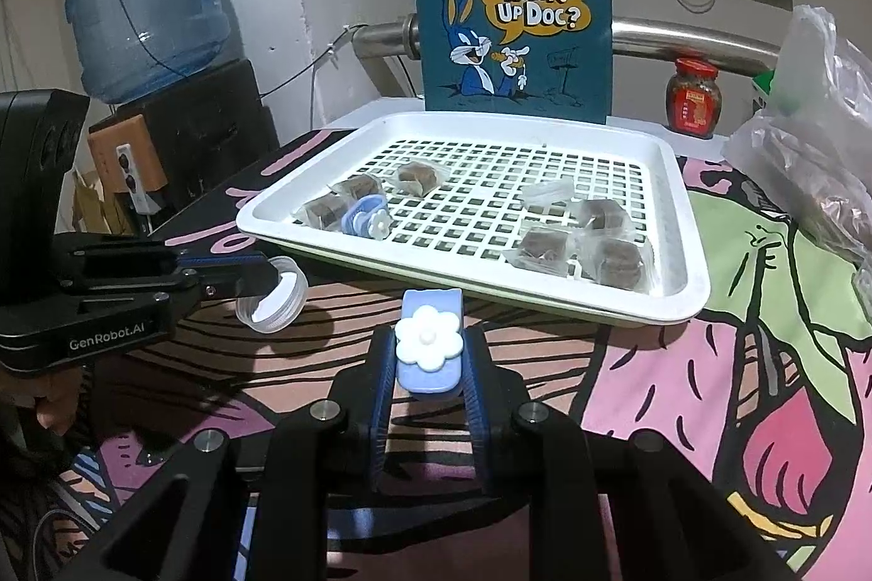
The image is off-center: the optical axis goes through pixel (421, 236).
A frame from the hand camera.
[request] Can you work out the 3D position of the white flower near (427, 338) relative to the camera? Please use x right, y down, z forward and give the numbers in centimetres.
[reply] [0.1, 3.1, 11.6]
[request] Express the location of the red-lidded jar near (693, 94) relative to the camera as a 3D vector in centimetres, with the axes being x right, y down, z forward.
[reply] [35.1, -18.7, 39.3]
